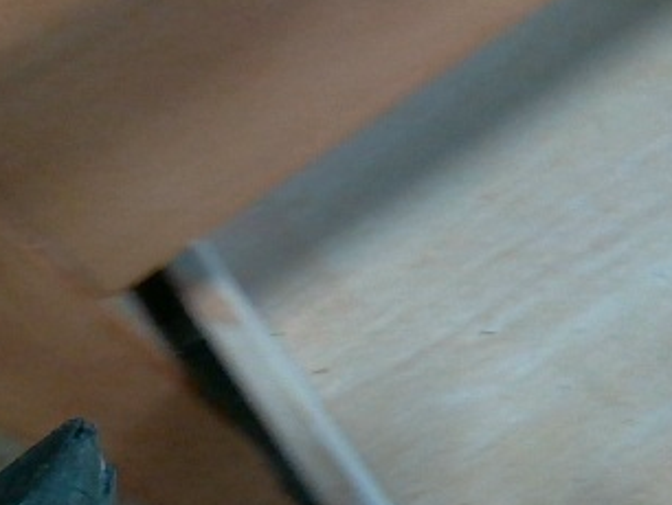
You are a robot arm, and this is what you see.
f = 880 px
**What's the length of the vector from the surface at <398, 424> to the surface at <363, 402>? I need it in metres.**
~0.013 m.

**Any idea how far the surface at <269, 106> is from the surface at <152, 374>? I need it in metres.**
~0.077 m.

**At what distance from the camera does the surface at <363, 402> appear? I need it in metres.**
~0.274 m.

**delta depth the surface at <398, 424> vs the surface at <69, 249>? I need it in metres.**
~0.103 m.

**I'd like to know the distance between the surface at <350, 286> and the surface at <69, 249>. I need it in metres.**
~0.139 m.

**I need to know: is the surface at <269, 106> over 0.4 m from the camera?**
No.

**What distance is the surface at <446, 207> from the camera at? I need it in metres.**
~0.303 m.

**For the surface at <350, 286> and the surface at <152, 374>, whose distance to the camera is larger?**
The surface at <350, 286>.

